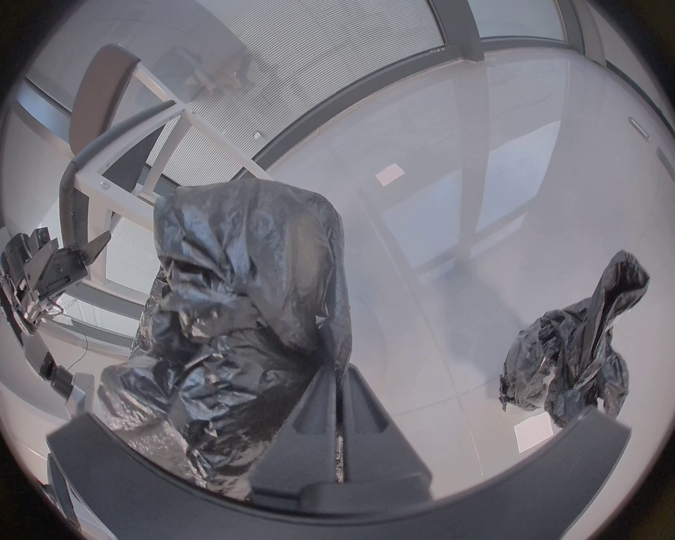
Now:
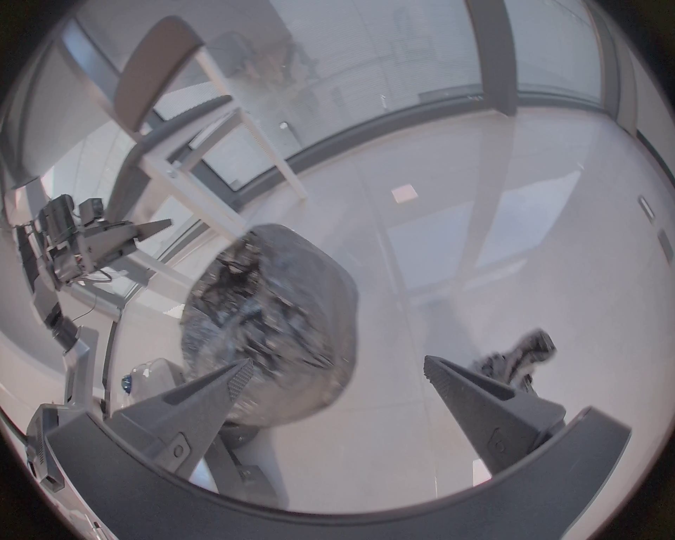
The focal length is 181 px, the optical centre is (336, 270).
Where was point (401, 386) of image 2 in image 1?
[425, 383]
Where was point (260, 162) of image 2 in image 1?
[228, 168]
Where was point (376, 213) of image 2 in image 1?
[355, 182]
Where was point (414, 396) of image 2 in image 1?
[444, 394]
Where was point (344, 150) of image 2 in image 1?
[311, 132]
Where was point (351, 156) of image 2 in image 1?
[320, 136]
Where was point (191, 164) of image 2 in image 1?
[153, 182]
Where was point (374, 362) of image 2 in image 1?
[385, 359]
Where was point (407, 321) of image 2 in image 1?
[417, 298]
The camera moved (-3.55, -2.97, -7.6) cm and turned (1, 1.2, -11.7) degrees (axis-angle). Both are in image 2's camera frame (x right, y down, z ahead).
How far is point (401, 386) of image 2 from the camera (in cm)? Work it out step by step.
Same point in image 1: (425, 383)
Lens distortion: too large to triangulate
Depth by eye: about 28.3 cm
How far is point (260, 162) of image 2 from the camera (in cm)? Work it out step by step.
Same point in image 1: (228, 168)
Lens distortion: too large to triangulate
Depth by eye: about 76.8 cm
